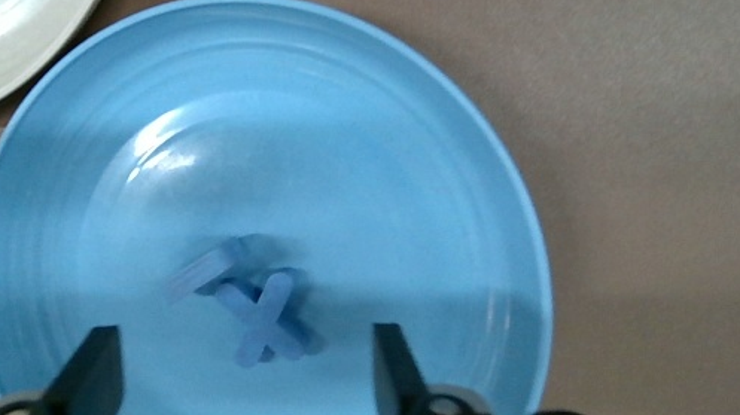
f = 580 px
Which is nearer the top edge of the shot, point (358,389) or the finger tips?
the finger tips
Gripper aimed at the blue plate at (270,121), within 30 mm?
no
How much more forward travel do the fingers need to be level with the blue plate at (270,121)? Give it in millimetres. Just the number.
49
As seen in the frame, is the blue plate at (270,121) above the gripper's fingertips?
yes
